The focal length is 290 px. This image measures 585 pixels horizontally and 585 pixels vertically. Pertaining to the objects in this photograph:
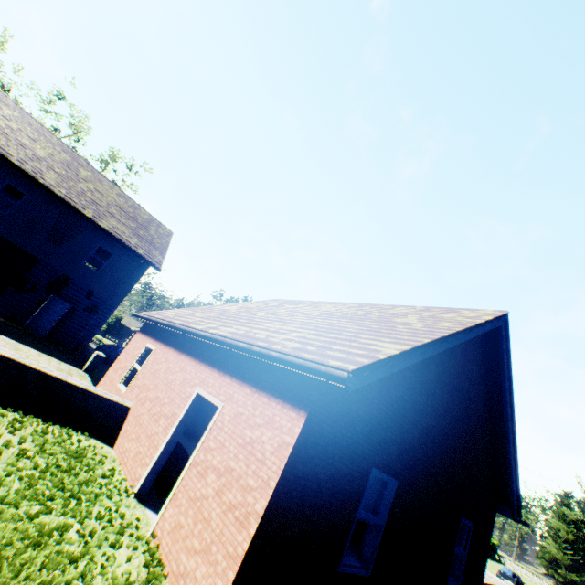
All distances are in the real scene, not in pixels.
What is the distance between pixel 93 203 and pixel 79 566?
20638 mm

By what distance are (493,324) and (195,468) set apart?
7.76m

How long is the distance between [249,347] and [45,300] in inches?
678

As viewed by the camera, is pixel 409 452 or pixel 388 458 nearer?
pixel 388 458

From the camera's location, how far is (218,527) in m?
3.97

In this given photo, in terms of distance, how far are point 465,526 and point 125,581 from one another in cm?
918

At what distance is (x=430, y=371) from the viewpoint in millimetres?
6559

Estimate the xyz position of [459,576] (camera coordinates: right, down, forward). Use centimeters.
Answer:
(450, 765, 789)

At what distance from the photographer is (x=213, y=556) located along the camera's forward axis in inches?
149

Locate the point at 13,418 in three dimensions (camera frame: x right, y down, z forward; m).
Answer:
(-5.56, 2.50, 5.82)

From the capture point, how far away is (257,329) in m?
7.14

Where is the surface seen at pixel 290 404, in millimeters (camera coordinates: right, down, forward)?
(-35, 1712, 4473)

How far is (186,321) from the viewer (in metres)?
9.16

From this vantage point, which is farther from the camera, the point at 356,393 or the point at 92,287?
the point at 92,287

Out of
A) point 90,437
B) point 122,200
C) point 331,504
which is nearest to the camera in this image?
point 331,504

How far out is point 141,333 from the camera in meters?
11.6

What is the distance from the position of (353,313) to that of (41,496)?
7971mm

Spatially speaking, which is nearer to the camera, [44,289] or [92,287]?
[44,289]

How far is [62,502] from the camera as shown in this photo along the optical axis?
13.7 ft

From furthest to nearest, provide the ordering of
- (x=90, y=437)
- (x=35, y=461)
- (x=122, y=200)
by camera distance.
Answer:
(x=122, y=200), (x=90, y=437), (x=35, y=461)

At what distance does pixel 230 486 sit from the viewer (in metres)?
4.26

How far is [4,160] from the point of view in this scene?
1512cm

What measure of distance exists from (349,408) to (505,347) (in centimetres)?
635
